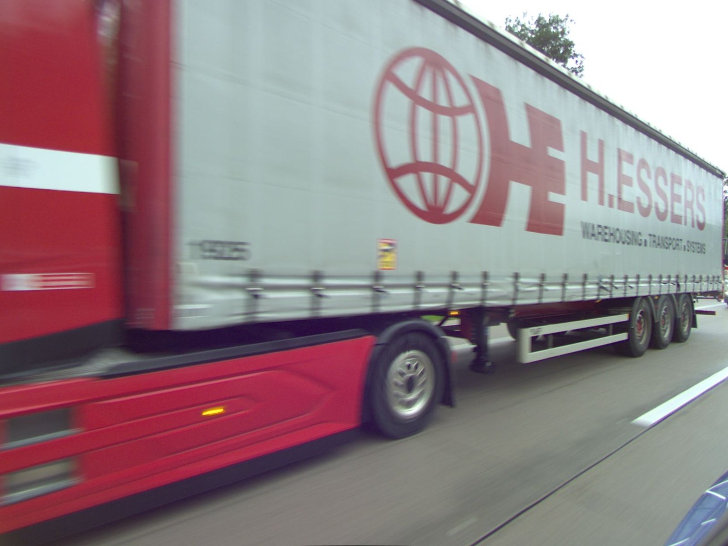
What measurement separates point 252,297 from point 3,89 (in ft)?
5.39

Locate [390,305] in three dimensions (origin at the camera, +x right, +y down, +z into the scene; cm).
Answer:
(22, 27, 380)

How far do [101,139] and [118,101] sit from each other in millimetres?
238

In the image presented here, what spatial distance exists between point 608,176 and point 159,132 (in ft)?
20.9

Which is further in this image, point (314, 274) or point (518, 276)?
point (518, 276)

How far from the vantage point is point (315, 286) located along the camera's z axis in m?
3.34

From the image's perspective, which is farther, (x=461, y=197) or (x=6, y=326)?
(x=461, y=197)

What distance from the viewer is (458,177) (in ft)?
14.2

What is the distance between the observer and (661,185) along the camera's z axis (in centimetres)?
827

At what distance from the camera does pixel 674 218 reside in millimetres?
8718

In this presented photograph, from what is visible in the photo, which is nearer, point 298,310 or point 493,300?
point 298,310

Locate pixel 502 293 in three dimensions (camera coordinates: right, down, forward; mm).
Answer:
(1481, 211, 4876)

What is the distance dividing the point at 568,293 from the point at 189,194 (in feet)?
16.1

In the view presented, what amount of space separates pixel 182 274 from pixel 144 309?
28cm

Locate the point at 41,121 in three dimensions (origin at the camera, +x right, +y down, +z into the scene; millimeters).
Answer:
(-1585, -715, 2188)

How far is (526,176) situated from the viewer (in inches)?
204

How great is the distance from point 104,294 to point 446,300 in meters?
2.85

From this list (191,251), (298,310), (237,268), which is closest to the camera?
(191,251)

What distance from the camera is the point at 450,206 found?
168 inches

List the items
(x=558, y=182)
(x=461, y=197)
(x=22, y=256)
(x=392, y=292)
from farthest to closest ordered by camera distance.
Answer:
(x=558, y=182) > (x=461, y=197) > (x=392, y=292) > (x=22, y=256)

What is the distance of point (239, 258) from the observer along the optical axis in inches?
116

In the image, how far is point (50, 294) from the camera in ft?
7.37

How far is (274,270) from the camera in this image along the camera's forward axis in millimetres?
3085
